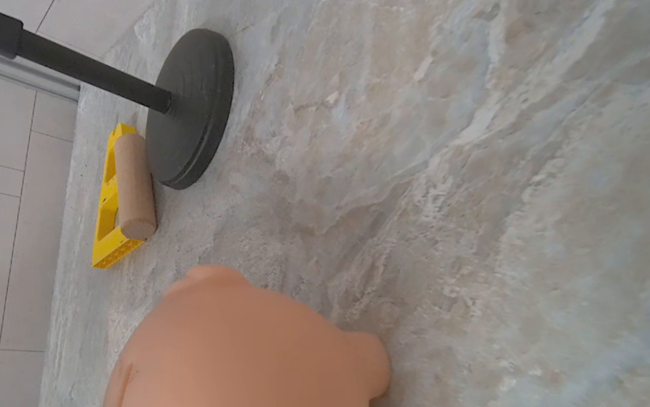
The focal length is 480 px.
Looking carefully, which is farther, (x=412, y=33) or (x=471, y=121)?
(x=412, y=33)

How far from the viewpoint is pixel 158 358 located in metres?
0.155

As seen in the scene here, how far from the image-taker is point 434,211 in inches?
8.17

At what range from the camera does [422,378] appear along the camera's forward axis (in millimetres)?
194

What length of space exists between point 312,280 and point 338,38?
0.123 metres

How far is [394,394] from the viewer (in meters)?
0.202

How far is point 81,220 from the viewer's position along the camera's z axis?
0.564 meters

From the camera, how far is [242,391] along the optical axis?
15.0 cm

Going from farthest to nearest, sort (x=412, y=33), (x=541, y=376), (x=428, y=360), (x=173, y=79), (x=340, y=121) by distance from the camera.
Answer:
(x=173, y=79)
(x=340, y=121)
(x=412, y=33)
(x=428, y=360)
(x=541, y=376)

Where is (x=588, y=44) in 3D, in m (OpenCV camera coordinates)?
(0.085, -0.047, 0.180)

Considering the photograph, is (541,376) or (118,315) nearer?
(541,376)

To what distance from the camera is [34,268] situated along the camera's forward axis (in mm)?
669

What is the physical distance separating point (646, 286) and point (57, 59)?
13.03 inches

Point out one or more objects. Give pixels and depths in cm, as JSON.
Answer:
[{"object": "stand", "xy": [192, 109], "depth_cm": 35.3}, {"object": "wooden cylinder", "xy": [134, 188], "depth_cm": 39.6}]

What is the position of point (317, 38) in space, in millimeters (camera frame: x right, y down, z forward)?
(-7, -86, 286)

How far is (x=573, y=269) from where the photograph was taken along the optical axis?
0.167 metres

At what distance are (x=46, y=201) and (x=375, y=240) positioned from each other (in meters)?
0.650
